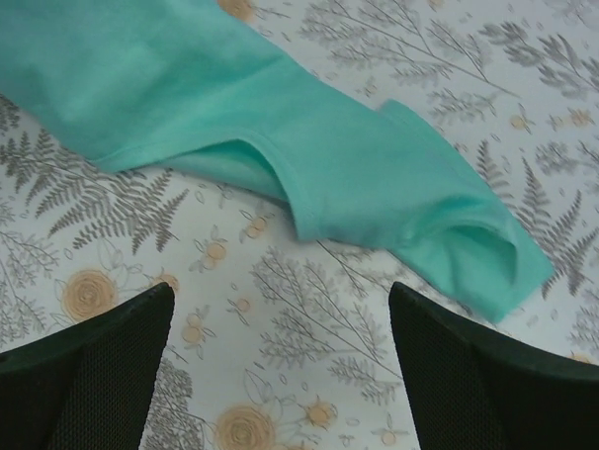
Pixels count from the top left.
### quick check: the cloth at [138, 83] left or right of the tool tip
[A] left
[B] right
A

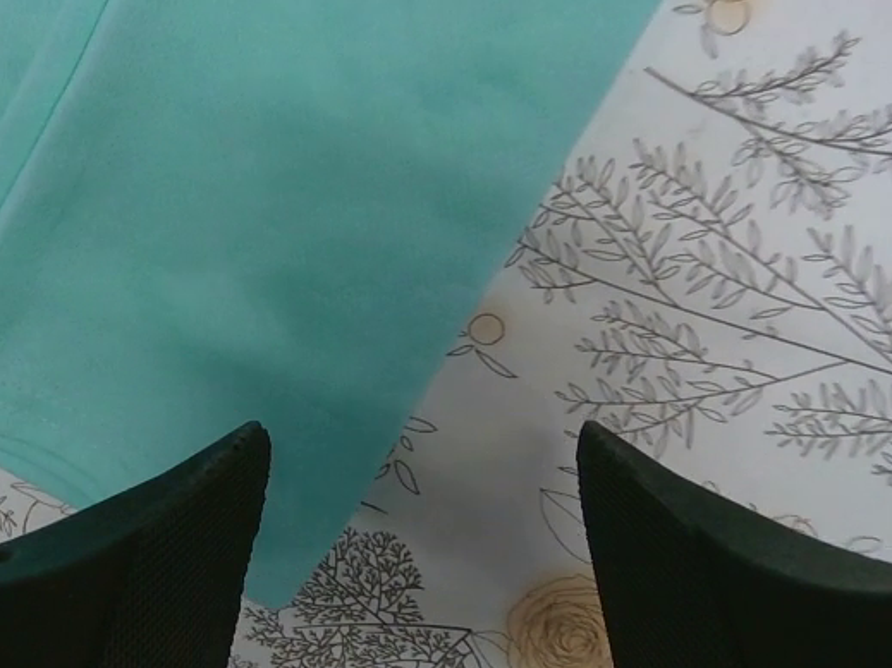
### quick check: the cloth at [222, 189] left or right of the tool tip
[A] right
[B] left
B

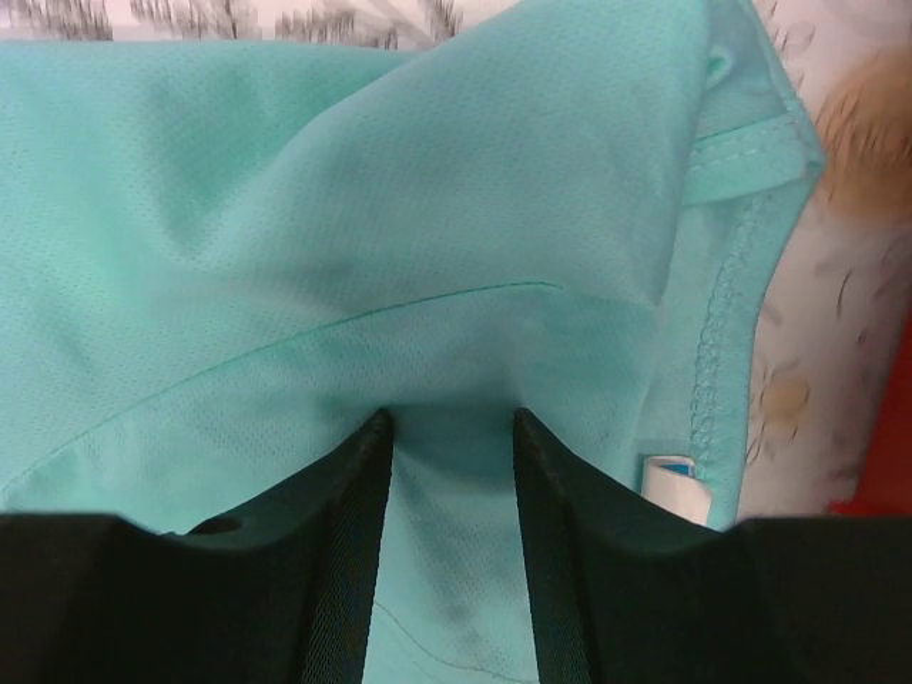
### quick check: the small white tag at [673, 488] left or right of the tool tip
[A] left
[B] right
B

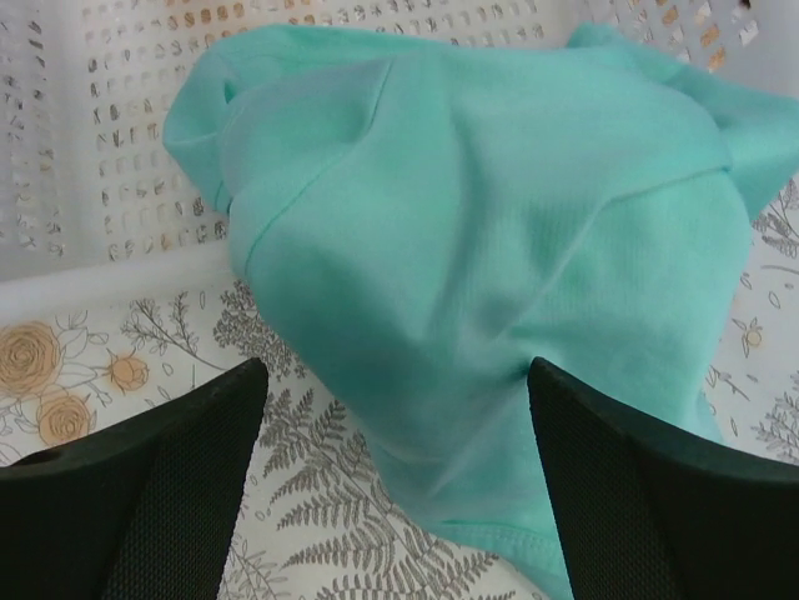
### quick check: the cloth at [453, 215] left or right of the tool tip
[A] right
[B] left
A

